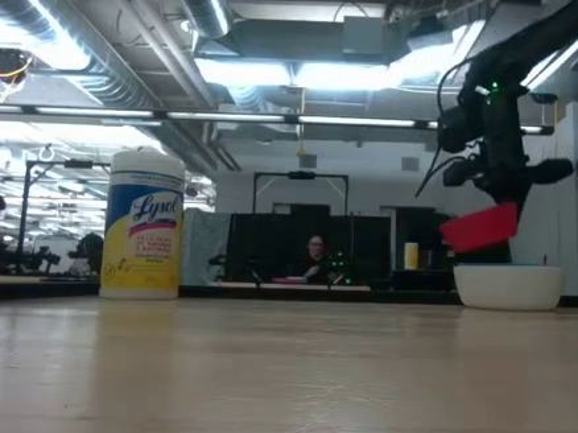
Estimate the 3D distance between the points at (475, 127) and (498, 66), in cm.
9.4
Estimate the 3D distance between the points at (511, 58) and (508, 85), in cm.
3.7
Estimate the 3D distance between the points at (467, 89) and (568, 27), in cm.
15.2
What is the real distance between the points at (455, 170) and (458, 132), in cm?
11.3
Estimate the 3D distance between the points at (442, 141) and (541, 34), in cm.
20.7
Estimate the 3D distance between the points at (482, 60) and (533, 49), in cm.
7.2
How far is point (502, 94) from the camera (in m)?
0.651
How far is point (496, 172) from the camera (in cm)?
63.8
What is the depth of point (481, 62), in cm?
65.8
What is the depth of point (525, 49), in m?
0.630
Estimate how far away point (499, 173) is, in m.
0.638
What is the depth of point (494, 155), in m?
0.647
